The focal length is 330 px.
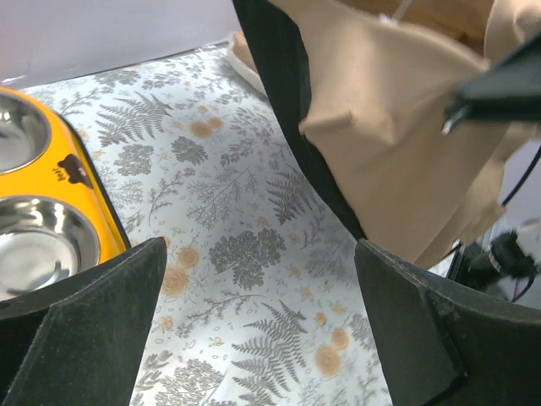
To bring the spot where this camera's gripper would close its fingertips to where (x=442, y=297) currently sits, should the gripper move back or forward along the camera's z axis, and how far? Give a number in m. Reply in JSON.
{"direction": "back", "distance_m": 0.068}

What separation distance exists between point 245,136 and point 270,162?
7.1cm

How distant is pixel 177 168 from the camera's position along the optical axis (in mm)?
527

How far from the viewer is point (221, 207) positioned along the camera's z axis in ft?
1.711

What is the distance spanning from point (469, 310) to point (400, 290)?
31 mm

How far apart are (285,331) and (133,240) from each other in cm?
23.7

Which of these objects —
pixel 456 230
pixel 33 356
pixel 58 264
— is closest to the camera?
pixel 33 356

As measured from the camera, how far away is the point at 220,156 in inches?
22.83

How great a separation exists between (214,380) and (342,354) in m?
0.191

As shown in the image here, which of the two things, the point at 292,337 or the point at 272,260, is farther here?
the point at 272,260

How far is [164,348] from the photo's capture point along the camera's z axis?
37.8 cm

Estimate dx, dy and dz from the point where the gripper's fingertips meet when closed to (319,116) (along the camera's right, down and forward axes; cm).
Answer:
(4.2, -8.4, 9.4)

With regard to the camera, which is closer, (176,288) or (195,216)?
(176,288)

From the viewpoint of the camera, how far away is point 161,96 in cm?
60.0

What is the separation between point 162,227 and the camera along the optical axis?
0.459 meters

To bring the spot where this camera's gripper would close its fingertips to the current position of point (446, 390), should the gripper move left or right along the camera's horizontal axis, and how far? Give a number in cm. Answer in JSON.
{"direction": "right", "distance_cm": 4.4}

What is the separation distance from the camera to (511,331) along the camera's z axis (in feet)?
0.184

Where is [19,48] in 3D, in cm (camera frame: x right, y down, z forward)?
(-34.3, -22.1, 45.9)

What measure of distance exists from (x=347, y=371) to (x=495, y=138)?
37.0 cm

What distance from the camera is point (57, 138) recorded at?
0.418m

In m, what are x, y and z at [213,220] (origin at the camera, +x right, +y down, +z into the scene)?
(-0.076, 0.021, 0.501)

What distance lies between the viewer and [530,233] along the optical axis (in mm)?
566

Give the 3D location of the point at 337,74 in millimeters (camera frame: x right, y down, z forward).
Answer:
(55, -97, 244)

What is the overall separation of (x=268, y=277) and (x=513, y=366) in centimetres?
43.9

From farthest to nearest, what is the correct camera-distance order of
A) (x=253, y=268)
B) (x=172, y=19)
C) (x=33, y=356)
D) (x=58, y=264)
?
(x=172, y=19) > (x=253, y=268) > (x=58, y=264) > (x=33, y=356)

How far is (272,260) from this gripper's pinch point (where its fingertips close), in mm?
363

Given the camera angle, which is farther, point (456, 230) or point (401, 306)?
point (456, 230)
